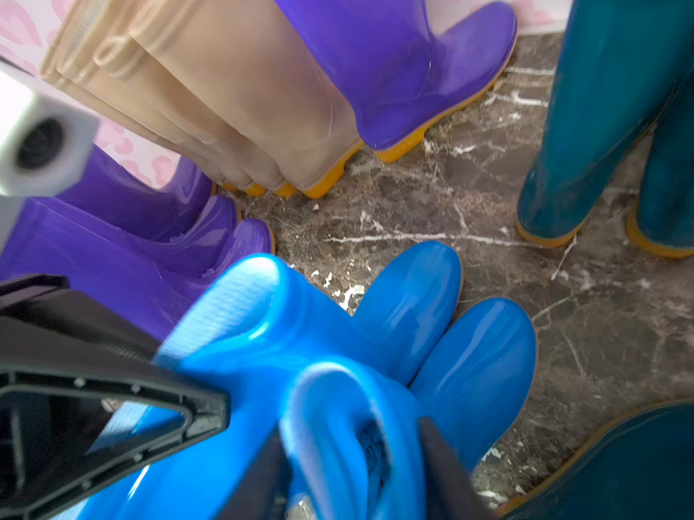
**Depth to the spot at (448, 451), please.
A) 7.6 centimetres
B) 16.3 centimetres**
A) 7.6 centimetres

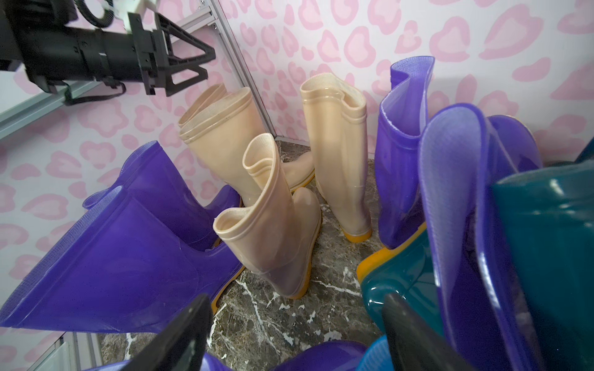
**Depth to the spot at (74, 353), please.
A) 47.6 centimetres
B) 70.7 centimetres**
A) 47.6 centimetres

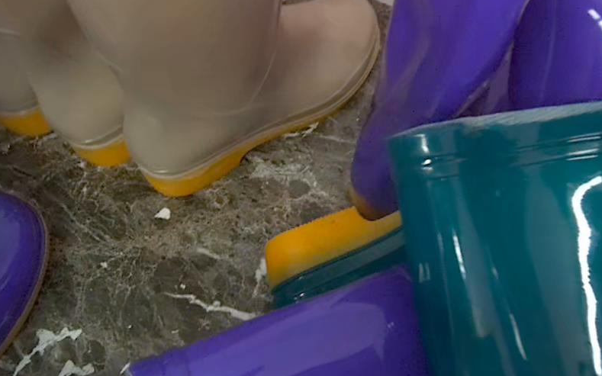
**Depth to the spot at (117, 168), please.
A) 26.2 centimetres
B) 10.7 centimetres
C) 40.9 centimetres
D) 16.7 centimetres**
C) 40.9 centimetres

